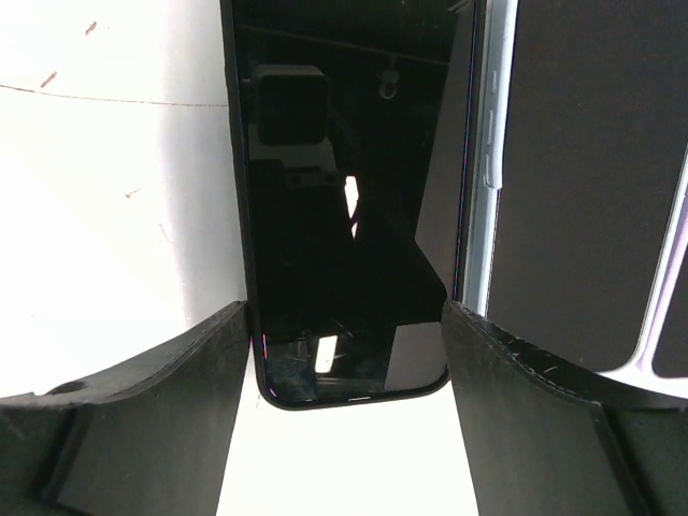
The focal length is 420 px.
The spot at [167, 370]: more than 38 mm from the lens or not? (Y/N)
Y

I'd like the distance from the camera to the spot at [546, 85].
133 mm

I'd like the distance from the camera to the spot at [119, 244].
138 mm

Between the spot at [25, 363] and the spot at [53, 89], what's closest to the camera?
The spot at [53, 89]

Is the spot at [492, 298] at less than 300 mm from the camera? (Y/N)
Y

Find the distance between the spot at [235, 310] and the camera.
132 mm

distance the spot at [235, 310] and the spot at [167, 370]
48 mm

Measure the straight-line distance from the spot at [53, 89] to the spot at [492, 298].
157 mm

